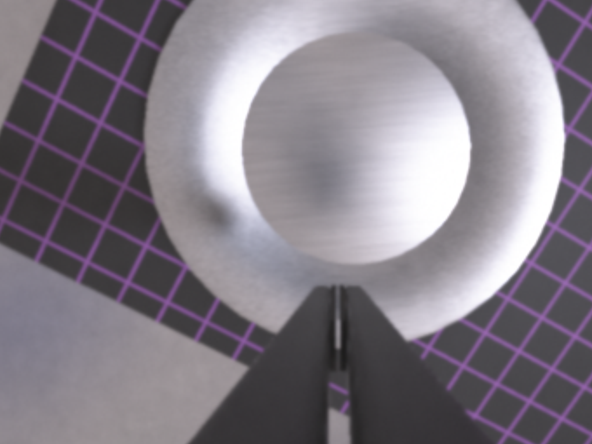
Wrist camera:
Operator: what is distance of the plate at (x=354, y=127) to the camera
In cm, please.
Robot: 28.2 centimeters
Operator: What depth does the camera see point (x=253, y=86) at in cm?
Robot: 28.3 centimeters
Operator: I'd like to know the distance between the plate at (x=354, y=127) and point (x=450, y=349). In cm, please.
Robot: 17.5 centimeters
Operator: What depth would a depth sensor at the camera report for point (x=176, y=305) in cm?
Robot: 31.9 centimeters
Operator: From where the camera stands, is point (x=488, y=61) or point (x=4, y=126) closer?
Robot: point (x=488, y=61)
